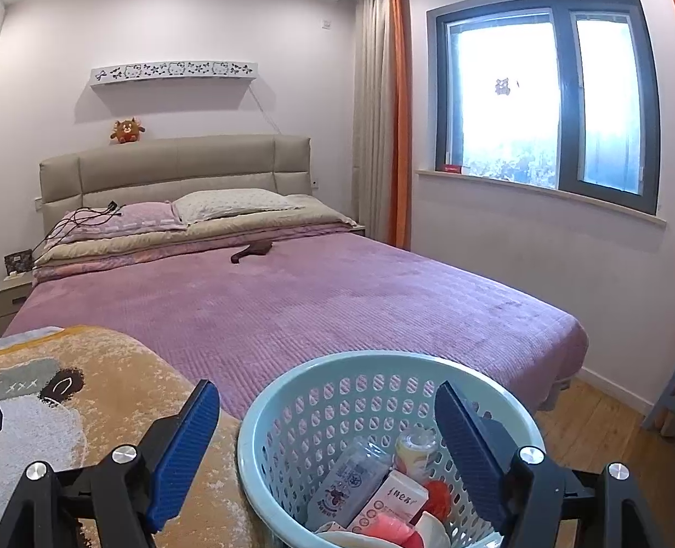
Let me know the depth of the spot at (368, 271). Answer: around 1.25 m
What depth would a depth sensor at the camera report for the spot at (92, 115)? Answer: around 1.57 m
I'd like the distance from the camera to the spot at (399, 30). Answer: around 1.94 m
The spot at (398, 290) is how far from the camera? Answer: around 1.07 m
Determine whether the spot at (271, 64) is positioned farther from the camera than the spot at (219, 352). Answer: yep
The spot at (545, 352): less than 1.4 m from camera? Answer: yep
From the spot at (368, 271), how far is the spot at (219, 352)? Answer: around 0.70 m
